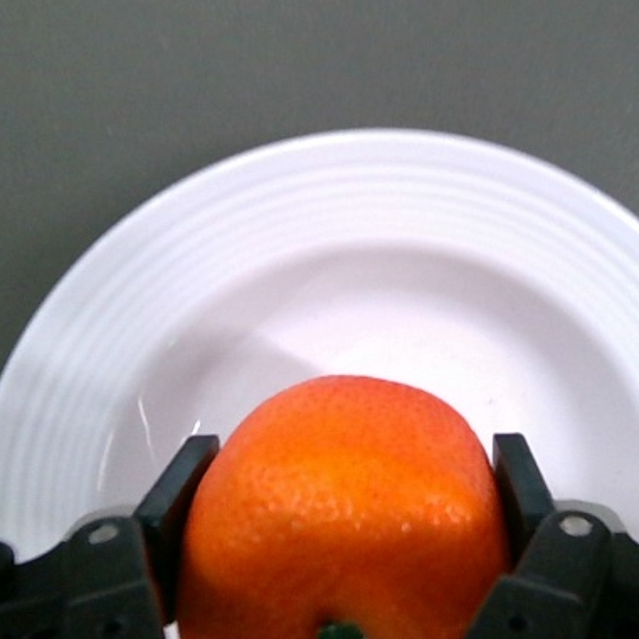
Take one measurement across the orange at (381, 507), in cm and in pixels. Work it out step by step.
Actual size ≈ 5.8 cm
Edges: (192, 507), (500, 507)
Size in the image = 500 - 192 = 308 px
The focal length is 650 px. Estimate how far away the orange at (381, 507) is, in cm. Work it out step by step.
Depth = focal length × actual size / size in the image = 650 × 5.8 / 308 = 12.2 cm
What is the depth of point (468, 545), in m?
0.116
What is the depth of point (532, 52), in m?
0.206
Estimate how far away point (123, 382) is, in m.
0.179
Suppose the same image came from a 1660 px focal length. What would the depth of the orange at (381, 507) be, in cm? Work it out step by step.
Depth = focal length × actual size / size in the image = 1660 × 5.8 / 308 = 31.3 cm
